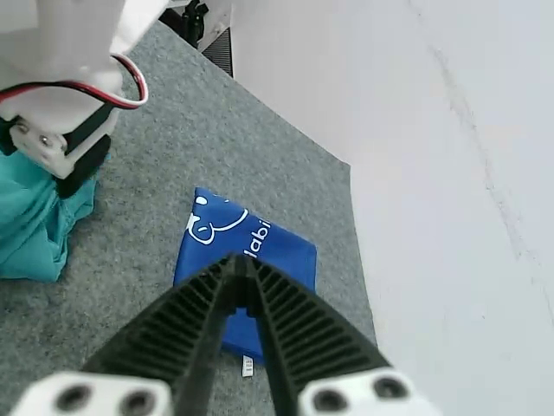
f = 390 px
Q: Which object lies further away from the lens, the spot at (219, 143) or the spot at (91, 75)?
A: The spot at (219, 143).
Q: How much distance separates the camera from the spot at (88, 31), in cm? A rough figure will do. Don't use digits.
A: Fourteen centimetres.
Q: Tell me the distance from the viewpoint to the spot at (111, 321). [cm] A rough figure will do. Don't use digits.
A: Thirty centimetres.
